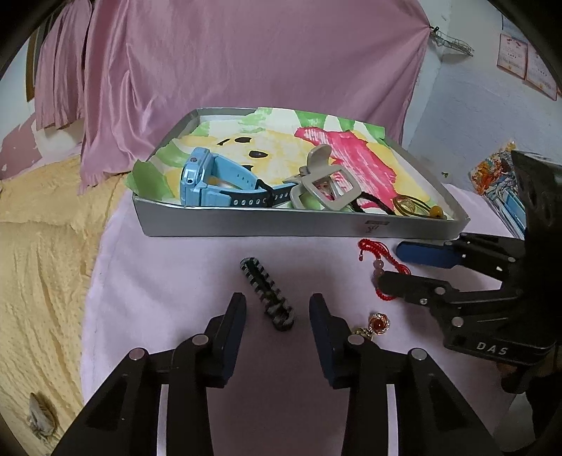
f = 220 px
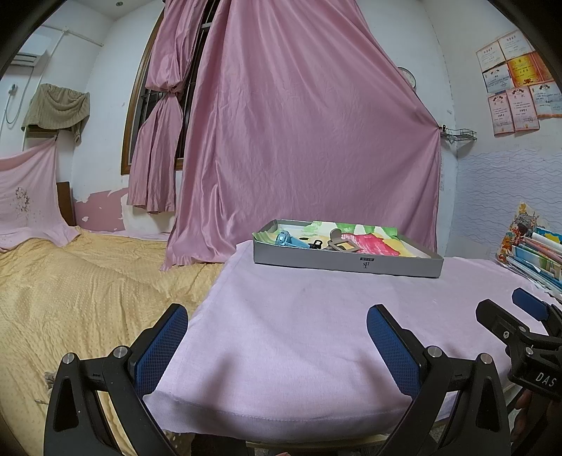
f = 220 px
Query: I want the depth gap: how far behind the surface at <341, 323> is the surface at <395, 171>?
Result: 35.1 inches more distance.
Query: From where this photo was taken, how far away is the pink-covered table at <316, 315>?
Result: 8.5 inches.
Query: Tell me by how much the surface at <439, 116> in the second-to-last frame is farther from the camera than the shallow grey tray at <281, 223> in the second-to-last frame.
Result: About 28.5 inches further away.
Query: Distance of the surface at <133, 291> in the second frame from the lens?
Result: About 26.1 inches from the camera.
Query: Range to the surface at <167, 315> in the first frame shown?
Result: It's 4.4 inches away.
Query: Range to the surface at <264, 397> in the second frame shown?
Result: Roughly 4.6 inches from the viewpoint.
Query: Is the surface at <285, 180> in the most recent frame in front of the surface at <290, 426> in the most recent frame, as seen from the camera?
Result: No.
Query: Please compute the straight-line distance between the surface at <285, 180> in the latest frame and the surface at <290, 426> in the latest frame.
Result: Just about 44.2 inches.
